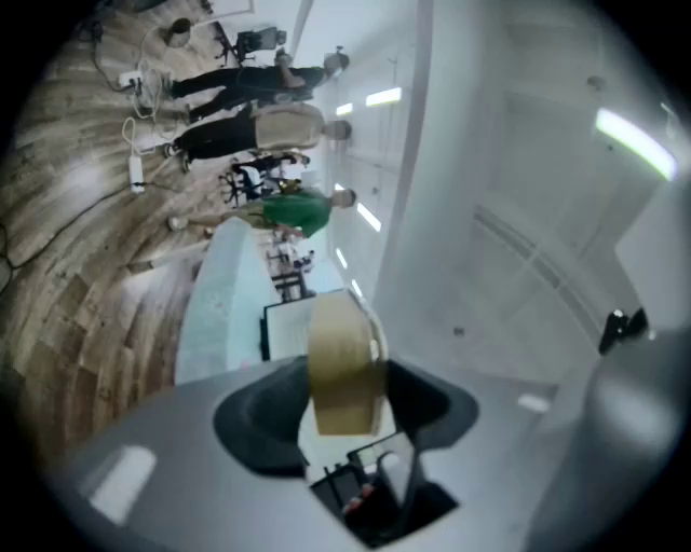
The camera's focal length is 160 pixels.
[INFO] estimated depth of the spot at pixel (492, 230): 5.3 feet
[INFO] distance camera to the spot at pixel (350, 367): 0.3 feet
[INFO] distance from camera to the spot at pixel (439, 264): 7.5 feet
